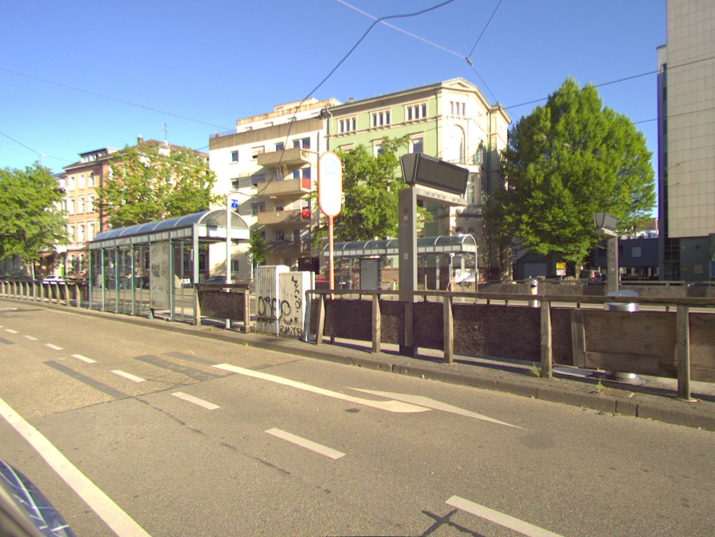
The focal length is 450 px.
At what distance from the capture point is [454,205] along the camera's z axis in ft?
27.1

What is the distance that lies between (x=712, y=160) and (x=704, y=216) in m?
3.84

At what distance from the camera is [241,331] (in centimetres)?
1064

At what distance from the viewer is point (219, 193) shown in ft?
157

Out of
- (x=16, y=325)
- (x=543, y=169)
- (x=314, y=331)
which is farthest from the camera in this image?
(x=543, y=169)

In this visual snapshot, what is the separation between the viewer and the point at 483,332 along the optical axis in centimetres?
604

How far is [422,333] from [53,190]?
67.1 meters

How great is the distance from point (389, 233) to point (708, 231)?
23136 mm

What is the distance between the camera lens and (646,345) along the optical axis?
15.5 ft

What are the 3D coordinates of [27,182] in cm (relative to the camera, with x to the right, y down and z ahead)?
(-4159, -1052, 5835)

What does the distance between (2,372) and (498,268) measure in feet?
122

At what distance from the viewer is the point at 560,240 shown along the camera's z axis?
3104 cm

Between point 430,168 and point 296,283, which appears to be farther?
point 296,283

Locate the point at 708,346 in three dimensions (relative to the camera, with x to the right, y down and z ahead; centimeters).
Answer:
(354, 76, 435)

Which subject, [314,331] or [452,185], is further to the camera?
[314,331]

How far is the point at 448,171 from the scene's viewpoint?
7696mm

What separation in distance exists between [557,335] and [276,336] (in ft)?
18.9

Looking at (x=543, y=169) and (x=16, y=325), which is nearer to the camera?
(x=16, y=325)

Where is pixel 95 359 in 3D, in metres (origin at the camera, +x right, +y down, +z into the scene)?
(-4.60, 1.54, 8.07)

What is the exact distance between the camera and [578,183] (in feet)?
89.9

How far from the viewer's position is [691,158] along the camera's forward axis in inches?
1252

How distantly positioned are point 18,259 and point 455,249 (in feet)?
245

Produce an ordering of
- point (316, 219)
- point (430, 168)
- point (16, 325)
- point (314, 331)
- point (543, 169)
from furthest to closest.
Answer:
point (316, 219) → point (543, 169) → point (16, 325) → point (314, 331) → point (430, 168)
